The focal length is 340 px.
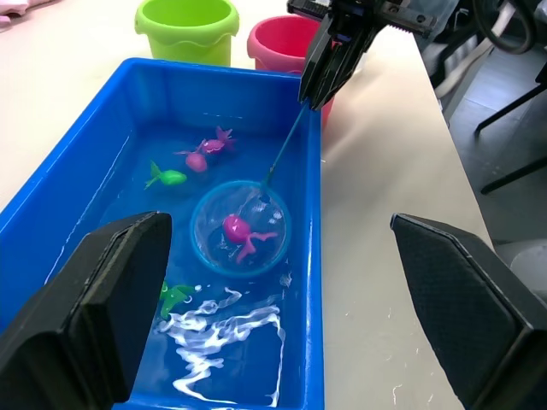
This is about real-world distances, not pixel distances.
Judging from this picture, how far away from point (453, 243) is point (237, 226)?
19.5 cm

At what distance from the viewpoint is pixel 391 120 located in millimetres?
412

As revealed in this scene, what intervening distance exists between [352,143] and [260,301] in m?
0.22

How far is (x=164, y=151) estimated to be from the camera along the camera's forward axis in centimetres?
32.8

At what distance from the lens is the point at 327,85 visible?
0.816 feet

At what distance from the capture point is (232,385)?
0.671ft

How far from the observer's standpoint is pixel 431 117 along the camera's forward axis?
0.42 m

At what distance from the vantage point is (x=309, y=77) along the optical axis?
251 mm

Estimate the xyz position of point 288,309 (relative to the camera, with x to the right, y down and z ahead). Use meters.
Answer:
(0.010, 0.070, 0.221)

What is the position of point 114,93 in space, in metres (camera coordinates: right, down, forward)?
(-0.143, -0.099, 0.299)

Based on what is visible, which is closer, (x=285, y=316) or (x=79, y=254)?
(x=79, y=254)

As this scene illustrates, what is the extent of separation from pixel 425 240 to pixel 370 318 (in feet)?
0.60

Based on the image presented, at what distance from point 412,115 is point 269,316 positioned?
1.058 ft

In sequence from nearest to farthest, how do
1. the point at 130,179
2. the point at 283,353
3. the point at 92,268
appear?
the point at 92,268, the point at 283,353, the point at 130,179

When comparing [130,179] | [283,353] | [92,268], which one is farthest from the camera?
[130,179]

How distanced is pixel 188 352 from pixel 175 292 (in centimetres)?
4.1

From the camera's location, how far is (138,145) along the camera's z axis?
1.083 feet

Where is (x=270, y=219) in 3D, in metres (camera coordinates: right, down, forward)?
(-0.002, 0.012, 0.268)

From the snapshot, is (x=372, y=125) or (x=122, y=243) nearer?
(x=122, y=243)

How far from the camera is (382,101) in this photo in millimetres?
438

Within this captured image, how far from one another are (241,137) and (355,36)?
150 mm

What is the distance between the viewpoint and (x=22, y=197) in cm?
21.0

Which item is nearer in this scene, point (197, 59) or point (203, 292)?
point (203, 292)
